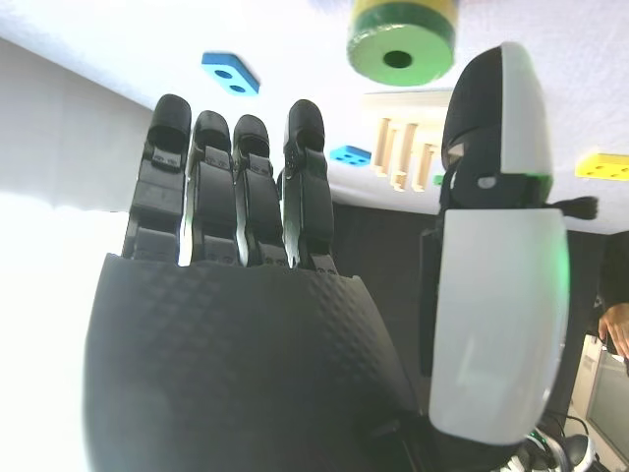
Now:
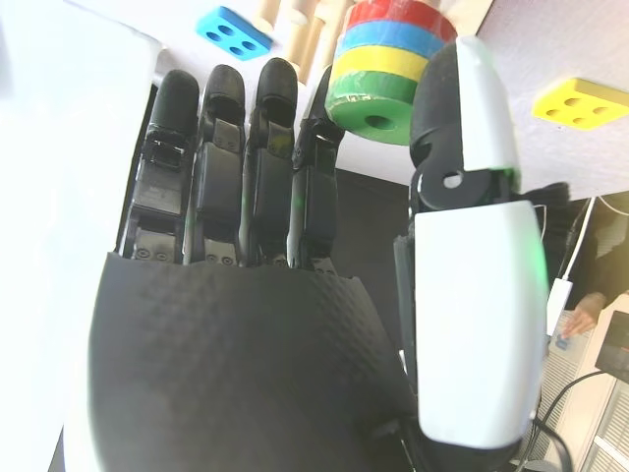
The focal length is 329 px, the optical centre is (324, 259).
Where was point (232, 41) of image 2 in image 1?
[352, 159]
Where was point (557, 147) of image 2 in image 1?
[615, 188]
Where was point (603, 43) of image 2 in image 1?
[602, 139]
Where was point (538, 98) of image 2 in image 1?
[577, 165]
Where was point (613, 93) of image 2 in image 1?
out of view
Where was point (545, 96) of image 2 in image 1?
[581, 164]
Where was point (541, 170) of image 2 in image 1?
[614, 203]
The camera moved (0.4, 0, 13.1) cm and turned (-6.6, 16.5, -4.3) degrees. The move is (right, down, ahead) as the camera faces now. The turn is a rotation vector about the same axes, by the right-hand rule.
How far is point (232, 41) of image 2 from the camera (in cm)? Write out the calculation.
In image 1: (352, 159)
Lens distortion: small
Without the rotation = (352, 159) rotated by (6.6, -16.5, 4.3) degrees = (265, 113)
Parallax in y = 113 - 41 = 72 px
Pixels from centre = 113 - 259 = -146 px
Depth = (focal length * move down - pixels from centre * move ahead) / parallax = (329 * 0 - (-146) * 13.1) / 72 = (0 - (-1912.6)) / 72 = 1912.6 / 72 = 26.6 cm
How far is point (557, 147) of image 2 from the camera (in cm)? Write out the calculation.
In image 1: (615, 188)
Lens distortion: too large to triangulate
Depth ≈ 31.1 cm
